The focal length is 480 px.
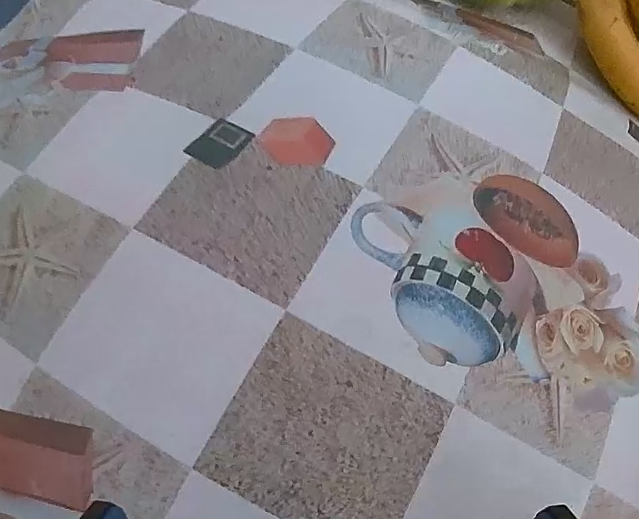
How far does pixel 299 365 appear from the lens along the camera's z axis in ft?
0.511

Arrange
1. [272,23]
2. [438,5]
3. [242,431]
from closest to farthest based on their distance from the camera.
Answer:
[242,431]
[272,23]
[438,5]

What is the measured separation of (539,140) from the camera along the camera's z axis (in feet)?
0.730

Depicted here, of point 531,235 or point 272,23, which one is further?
point 272,23

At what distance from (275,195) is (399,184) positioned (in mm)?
51

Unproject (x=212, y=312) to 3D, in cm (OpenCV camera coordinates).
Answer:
(-3.6, 1.7, 16.1)

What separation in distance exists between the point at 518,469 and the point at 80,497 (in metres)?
0.149

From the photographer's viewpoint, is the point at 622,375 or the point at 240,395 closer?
the point at 240,395

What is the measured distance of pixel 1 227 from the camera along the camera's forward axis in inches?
6.61

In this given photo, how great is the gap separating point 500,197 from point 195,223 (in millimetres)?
127

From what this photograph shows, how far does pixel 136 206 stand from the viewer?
0.178 meters

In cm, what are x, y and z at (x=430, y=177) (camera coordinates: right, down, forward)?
(4.7, -3.6, 20.1)

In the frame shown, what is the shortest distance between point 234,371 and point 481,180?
0.436 ft

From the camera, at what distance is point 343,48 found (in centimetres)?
23.3

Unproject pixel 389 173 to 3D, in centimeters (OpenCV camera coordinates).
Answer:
(2.9, -3.7, 19.9)

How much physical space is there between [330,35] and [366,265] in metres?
0.136

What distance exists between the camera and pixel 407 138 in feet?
0.687

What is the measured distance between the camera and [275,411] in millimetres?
147

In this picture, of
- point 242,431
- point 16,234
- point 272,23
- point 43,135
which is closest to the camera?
point 242,431

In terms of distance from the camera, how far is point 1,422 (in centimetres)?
13.2

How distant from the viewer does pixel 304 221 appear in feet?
0.599

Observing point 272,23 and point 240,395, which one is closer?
point 240,395

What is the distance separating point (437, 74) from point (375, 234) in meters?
0.109
